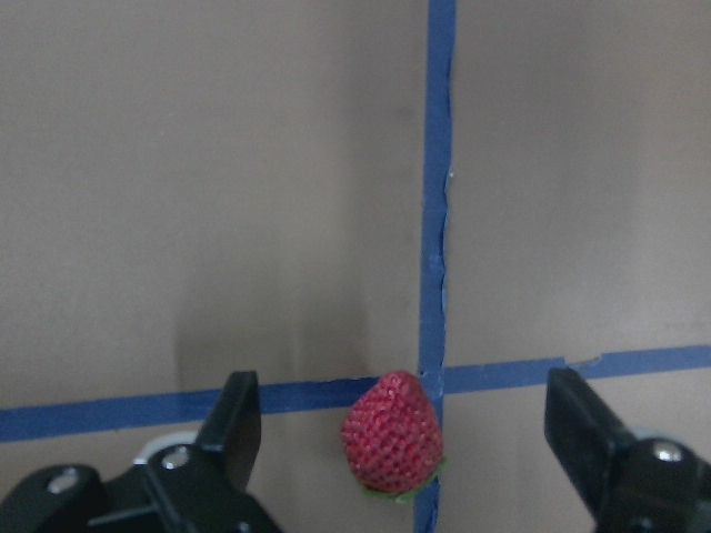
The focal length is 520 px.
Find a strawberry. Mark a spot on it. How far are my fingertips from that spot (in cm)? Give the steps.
Where the fingertips would meet: at (401, 391), depth ≈ 15.9 cm
Strawberry: at (391, 433), depth ≈ 14.7 cm
Forward = object depth − fingertip depth = 14.7 − 15.9 = -1.2 cm
Right of the fingertips ≈ -0.4 cm
Down from the fingertips ≈ 0.9 cm
Distance = √(forward² + right² + down²) = √((-1.2)² + (-0.4)² + 0.9²) = 1.6 cm
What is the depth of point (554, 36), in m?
0.17
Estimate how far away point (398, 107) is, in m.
0.16
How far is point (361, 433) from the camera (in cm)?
15.1
